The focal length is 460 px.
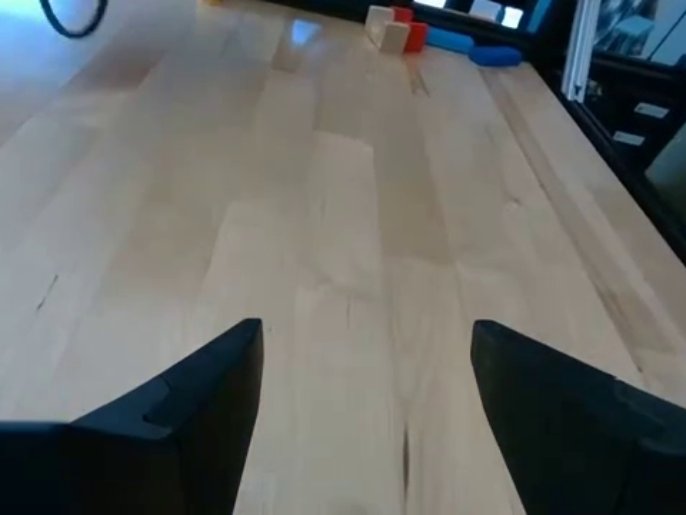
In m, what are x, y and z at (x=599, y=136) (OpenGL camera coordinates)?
(0.258, 0.122, -0.482)

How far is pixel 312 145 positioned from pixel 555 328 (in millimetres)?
200

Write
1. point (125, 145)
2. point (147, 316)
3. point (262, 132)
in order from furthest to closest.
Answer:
point (262, 132) > point (125, 145) > point (147, 316)

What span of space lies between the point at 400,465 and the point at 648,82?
659mm

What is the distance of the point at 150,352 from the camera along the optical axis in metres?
0.19

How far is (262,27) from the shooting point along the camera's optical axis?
19.26 inches

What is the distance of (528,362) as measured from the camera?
0.272 feet

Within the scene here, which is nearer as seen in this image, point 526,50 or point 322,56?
point 322,56

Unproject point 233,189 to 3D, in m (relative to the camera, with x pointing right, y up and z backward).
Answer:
(-0.067, 0.042, -0.281)

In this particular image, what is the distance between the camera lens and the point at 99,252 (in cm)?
22.0

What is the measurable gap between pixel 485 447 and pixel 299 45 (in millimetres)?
422

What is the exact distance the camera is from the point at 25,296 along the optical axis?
0.19m

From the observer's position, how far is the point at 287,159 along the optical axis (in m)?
0.32

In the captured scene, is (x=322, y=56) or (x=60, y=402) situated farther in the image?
(x=322, y=56)

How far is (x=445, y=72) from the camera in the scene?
51.9cm

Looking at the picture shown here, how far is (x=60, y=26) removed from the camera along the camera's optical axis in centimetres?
37.9

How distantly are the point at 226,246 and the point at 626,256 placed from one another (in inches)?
10.75

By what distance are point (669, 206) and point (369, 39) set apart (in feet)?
1.15

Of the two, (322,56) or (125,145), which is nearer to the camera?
(125,145)

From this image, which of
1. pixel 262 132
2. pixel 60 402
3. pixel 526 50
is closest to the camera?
pixel 60 402

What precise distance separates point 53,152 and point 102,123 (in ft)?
0.14

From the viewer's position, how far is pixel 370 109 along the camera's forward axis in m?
0.41

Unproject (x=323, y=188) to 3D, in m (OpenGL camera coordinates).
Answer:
(-0.013, 0.045, -0.304)
